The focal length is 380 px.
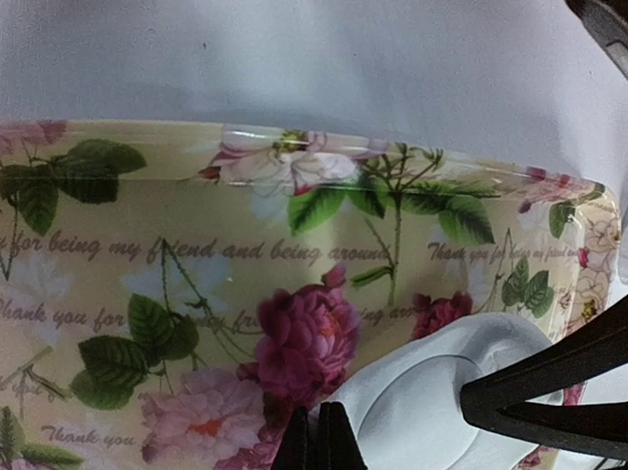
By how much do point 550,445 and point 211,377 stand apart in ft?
0.342

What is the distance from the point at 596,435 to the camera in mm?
80

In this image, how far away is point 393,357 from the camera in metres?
0.101

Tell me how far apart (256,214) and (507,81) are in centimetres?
9.7

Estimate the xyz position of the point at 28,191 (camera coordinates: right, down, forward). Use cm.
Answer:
(-6.4, -0.9, 6.7)

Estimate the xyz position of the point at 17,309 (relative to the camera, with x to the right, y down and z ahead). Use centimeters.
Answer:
(-7.0, 1.8, 6.9)

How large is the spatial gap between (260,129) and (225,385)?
6.2cm

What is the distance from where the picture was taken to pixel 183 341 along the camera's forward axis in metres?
0.084

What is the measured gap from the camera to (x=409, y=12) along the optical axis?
95 millimetres

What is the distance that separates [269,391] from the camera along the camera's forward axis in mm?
93

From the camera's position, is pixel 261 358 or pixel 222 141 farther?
pixel 261 358

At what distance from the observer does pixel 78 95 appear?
7.0cm

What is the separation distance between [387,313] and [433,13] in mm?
91

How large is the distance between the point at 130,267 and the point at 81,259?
0.012m

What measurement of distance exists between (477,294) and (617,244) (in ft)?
0.260

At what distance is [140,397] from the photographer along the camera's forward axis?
0.081 metres

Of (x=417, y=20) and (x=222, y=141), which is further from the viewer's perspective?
(x=417, y=20)

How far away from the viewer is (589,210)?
0.129m

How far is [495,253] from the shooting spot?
116 millimetres

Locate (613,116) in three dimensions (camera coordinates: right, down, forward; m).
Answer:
(0.150, -0.059, 0.142)
